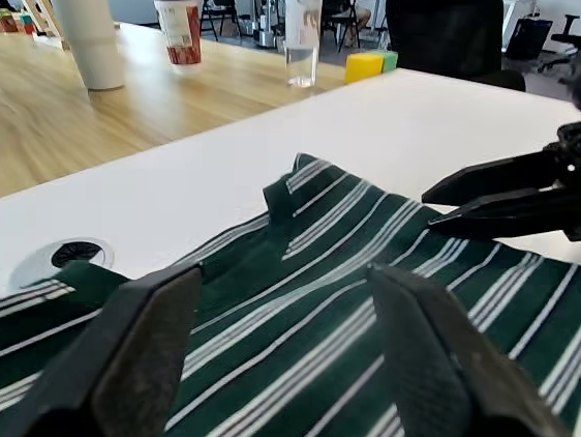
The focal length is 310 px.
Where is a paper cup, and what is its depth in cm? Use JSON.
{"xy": [177, 22], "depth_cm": 54.6}
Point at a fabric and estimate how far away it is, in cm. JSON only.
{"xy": [349, 311], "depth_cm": 18.2}
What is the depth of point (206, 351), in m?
0.165
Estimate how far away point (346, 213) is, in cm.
24.2
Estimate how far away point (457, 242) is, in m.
0.219
